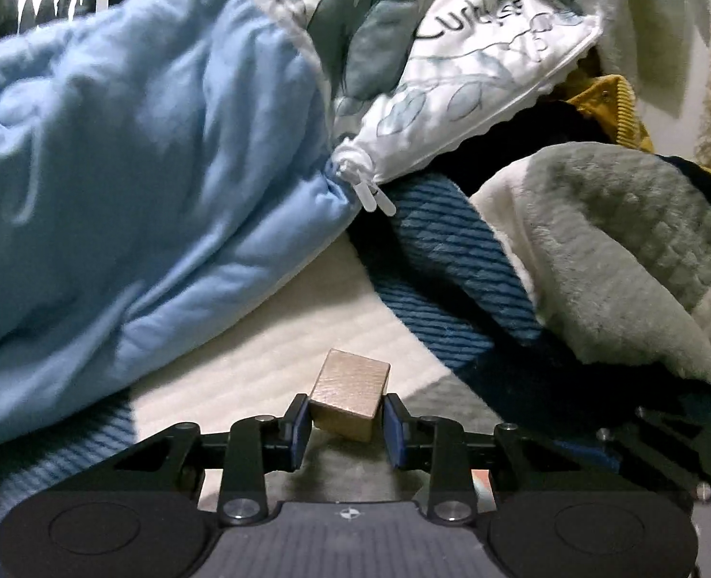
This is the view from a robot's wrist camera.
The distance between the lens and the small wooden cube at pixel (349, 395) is 14.1 cm.
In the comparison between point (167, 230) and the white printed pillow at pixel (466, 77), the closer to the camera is point (167, 230).
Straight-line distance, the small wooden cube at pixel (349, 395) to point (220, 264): 10.0 cm.
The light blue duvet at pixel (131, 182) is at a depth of 14.4 cm.
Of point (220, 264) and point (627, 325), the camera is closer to point (627, 325).
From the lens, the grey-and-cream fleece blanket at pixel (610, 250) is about 16.1 cm away.
